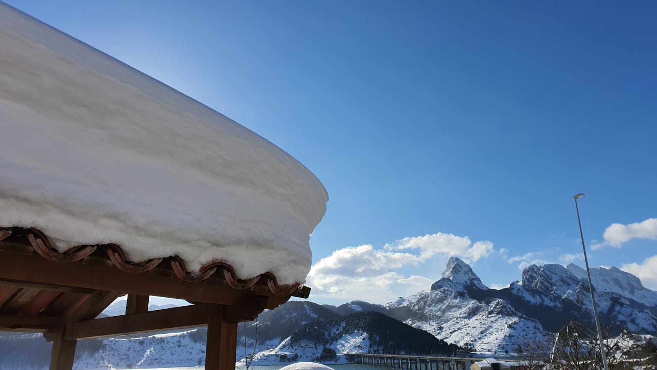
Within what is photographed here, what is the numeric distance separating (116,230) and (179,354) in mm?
69451

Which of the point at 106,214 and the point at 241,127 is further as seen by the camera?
the point at 241,127

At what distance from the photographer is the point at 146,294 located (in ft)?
6.59

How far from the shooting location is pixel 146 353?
58.5 m

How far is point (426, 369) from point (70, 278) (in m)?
50.8

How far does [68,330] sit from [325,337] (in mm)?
72102

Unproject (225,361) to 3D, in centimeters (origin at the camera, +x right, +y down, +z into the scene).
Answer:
(-66, 112, 250)

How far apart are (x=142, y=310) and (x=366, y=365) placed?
2559 inches

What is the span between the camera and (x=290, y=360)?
60.9m

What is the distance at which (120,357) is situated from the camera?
50438mm

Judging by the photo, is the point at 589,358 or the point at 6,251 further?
the point at 589,358

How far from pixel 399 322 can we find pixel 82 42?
73.3 metres

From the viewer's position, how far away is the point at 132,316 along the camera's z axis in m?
3.29

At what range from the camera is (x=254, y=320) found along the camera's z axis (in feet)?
9.09

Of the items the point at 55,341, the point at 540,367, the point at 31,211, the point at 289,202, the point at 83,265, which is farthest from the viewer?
the point at 540,367

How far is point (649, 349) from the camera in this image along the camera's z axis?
2098 centimetres

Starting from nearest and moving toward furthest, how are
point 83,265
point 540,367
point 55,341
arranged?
point 83,265
point 55,341
point 540,367

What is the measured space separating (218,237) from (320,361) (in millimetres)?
63822

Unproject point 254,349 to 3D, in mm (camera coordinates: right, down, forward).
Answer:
(-1119, 2497, 5965)

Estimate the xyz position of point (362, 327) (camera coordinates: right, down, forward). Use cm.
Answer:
(623, 2585, 7138)

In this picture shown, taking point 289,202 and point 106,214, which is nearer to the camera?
point 106,214

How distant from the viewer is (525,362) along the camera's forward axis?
23.7 metres

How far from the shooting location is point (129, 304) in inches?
135
